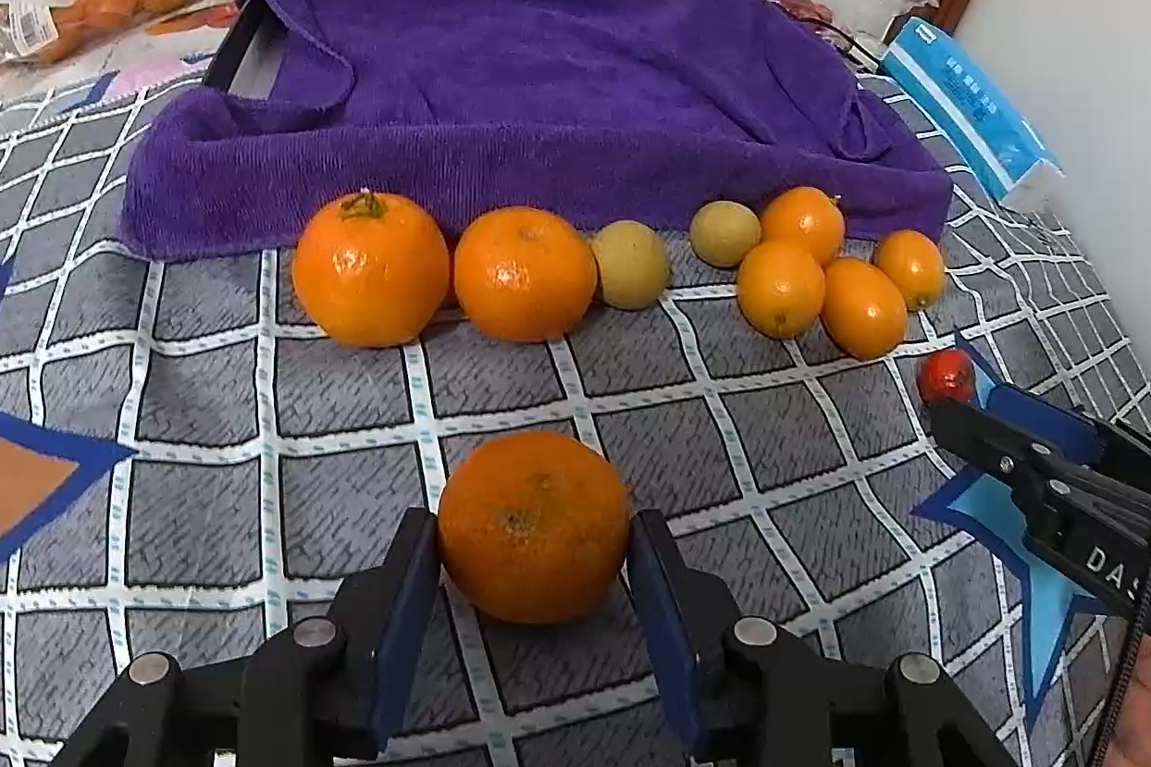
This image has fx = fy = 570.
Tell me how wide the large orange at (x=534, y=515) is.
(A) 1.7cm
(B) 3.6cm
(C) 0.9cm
B
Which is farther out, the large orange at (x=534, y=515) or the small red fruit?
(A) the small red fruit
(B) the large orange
A
